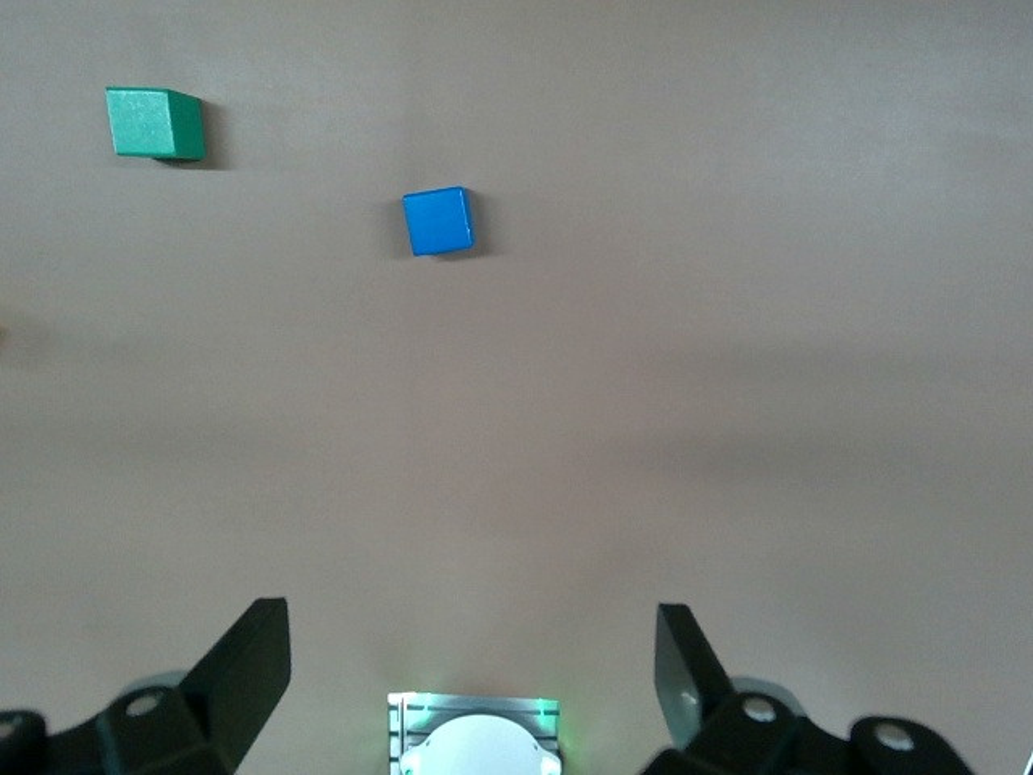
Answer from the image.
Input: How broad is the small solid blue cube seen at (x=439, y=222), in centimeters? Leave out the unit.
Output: 5.6
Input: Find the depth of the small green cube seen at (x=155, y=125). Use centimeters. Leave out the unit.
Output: 48.2
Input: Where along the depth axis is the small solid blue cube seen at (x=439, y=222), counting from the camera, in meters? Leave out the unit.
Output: 0.510
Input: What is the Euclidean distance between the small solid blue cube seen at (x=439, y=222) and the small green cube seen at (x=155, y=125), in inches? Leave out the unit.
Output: 9.1
